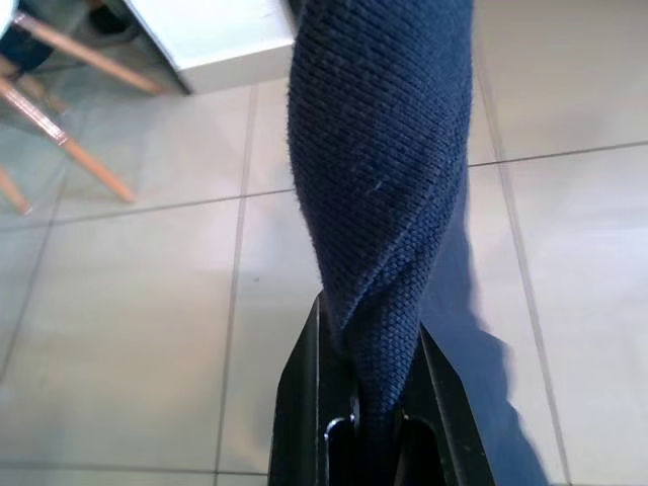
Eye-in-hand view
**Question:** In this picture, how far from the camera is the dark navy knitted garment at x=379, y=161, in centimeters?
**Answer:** ~5.9 centimeters

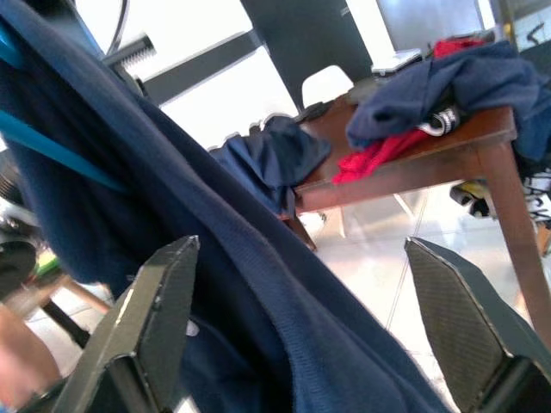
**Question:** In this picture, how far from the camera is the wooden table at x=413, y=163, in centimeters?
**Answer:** ~59.1 centimeters

